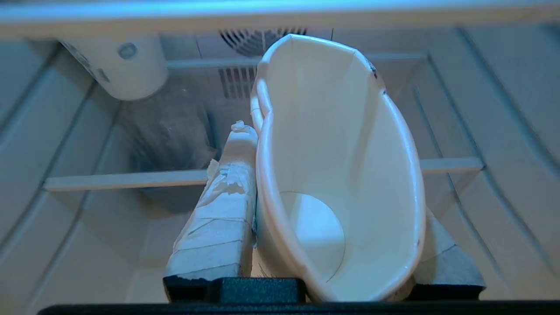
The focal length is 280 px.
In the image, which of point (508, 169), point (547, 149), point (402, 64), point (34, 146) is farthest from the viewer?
point (402, 64)

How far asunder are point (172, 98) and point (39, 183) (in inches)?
4.65

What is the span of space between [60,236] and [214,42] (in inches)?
7.97

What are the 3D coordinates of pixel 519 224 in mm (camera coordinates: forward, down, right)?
(155, 36, 131)

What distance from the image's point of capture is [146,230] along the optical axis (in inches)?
12.93

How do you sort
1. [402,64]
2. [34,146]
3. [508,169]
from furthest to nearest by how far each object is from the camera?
[402,64]
[34,146]
[508,169]

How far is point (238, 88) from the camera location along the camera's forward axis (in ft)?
0.926

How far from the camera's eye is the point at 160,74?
24.3 centimetres

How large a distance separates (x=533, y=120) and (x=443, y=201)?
10.1 centimetres

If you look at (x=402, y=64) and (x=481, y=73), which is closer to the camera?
(x=481, y=73)

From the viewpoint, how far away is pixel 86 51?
19.3 cm

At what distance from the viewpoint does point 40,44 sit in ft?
0.653

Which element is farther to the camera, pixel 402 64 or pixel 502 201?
pixel 402 64

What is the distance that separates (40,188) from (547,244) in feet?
1.019

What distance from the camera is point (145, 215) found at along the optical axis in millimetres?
332

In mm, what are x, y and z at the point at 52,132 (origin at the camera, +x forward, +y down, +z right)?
(210, -19, -170)

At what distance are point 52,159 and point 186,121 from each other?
0.105 metres

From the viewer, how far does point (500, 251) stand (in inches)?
6.71

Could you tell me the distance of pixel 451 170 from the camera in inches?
7.49

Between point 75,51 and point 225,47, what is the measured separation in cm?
11.3

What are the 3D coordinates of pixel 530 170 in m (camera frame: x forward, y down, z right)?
(0.144, 0.006, 0.127)

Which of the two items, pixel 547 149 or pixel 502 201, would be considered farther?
pixel 502 201

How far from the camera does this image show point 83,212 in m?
0.243
